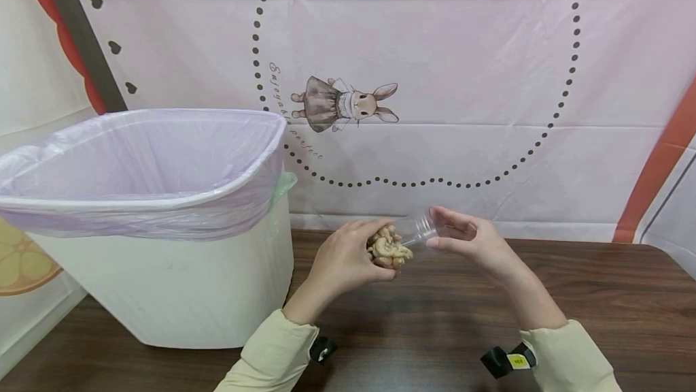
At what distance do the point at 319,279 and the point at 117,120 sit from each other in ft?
1.166

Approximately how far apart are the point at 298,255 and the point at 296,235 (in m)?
0.057

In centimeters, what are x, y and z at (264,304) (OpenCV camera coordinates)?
(-10.4, 15.1, 41.7)

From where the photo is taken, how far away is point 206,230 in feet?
0.963

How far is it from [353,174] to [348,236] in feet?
0.770

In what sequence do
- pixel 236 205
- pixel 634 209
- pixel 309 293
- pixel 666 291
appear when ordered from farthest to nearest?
pixel 634 209
pixel 666 291
pixel 309 293
pixel 236 205

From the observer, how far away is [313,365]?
42.3cm

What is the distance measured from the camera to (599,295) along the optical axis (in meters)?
0.477

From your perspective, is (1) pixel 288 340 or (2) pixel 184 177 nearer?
(1) pixel 288 340

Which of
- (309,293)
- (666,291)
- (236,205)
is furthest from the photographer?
(666,291)

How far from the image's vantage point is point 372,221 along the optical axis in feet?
1.351

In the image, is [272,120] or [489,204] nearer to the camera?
[272,120]

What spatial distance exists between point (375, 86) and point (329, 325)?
406 millimetres

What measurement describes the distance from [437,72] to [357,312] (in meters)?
0.423

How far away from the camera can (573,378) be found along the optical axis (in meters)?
0.271

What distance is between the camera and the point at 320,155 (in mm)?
576

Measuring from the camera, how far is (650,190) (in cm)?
52.4

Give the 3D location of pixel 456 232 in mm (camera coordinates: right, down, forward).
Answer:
(140, 53, 407)

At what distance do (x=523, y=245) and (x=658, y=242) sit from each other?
0.240 metres

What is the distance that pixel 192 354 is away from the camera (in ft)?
1.481

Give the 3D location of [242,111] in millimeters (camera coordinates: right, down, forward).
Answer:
(-139, -125, 440)

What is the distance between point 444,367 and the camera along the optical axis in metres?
0.406
